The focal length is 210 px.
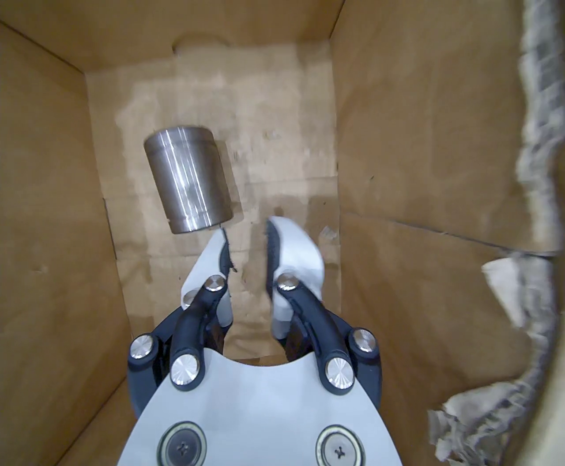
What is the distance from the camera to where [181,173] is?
0.484 ft

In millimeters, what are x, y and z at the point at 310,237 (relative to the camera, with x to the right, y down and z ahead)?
(35, 8, 203)

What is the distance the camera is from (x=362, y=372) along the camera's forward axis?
0.233 feet

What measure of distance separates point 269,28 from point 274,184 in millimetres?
123

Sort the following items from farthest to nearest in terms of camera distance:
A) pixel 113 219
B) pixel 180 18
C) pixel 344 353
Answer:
pixel 113 219 → pixel 180 18 → pixel 344 353

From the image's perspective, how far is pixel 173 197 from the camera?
0.497 feet

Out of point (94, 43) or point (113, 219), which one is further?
point (113, 219)

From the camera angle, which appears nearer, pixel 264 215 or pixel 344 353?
pixel 344 353

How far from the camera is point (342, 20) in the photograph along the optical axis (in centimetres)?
14.4

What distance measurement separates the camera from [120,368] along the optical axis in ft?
0.652

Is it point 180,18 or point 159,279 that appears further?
point 159,279

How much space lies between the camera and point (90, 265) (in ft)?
0.583

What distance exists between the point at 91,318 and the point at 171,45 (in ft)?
0.774

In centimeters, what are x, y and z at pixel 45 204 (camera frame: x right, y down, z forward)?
(-16.4, -1.8, 14.4)

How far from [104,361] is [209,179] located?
187 mm

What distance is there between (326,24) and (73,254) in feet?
0.889

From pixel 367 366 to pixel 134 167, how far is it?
0.224 metres

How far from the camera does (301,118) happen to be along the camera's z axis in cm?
18.4

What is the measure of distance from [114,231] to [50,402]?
0.448 feet

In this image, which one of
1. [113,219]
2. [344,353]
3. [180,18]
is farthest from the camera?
[113,219]

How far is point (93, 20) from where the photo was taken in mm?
125

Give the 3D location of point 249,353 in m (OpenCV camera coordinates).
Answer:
(-0.026, 0.133, 0.227)

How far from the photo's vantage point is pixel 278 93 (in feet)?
0.594
